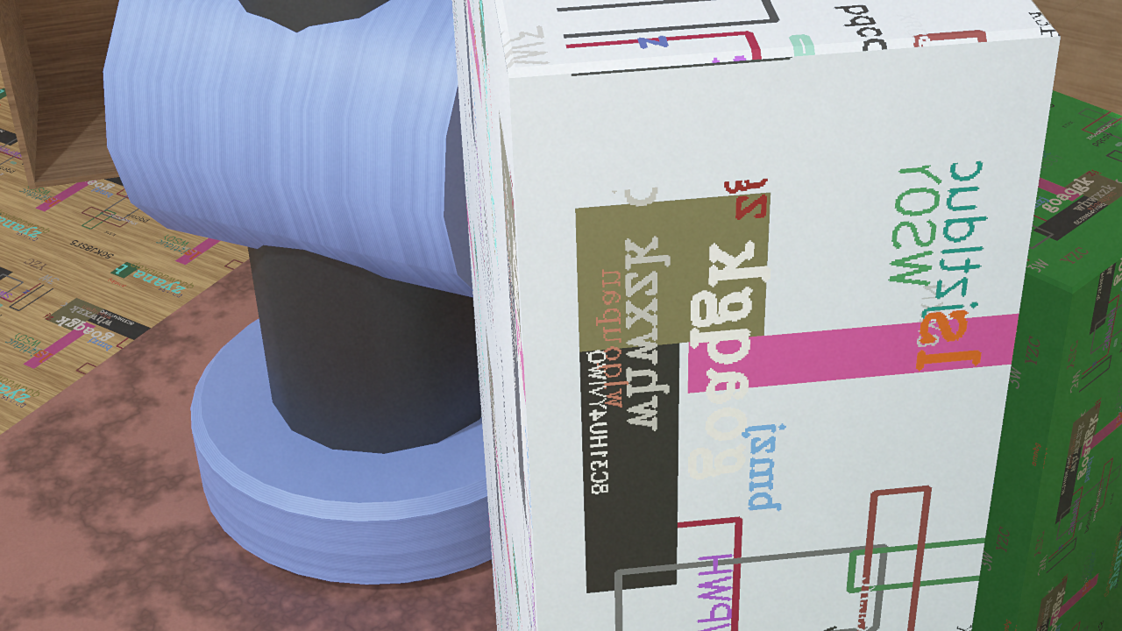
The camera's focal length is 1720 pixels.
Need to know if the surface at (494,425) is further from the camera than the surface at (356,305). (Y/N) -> N
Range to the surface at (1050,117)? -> 38.8 cm
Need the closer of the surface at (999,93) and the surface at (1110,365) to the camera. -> The surface at (999,93)
